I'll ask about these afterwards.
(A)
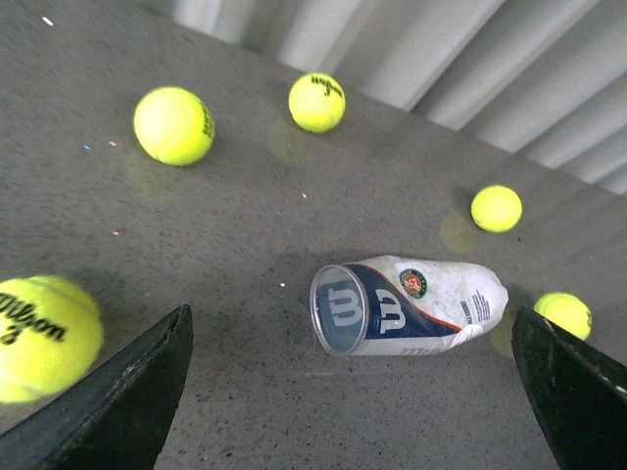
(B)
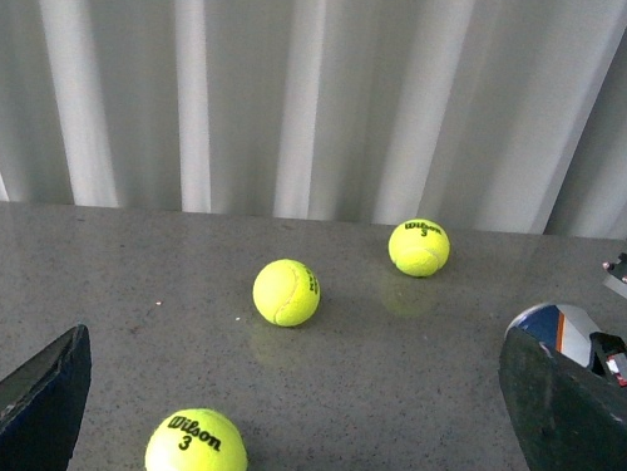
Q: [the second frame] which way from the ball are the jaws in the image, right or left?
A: right
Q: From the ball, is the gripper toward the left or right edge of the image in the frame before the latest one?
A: right
